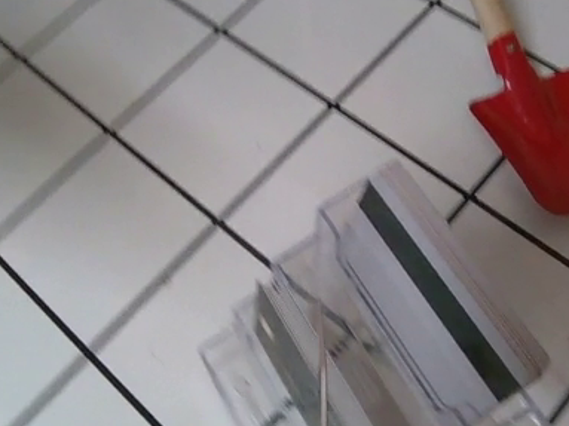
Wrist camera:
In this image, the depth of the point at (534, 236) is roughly 30.2 cm.
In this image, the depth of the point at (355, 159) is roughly 33.9 cm.
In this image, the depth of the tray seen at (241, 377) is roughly 29.3 cm.
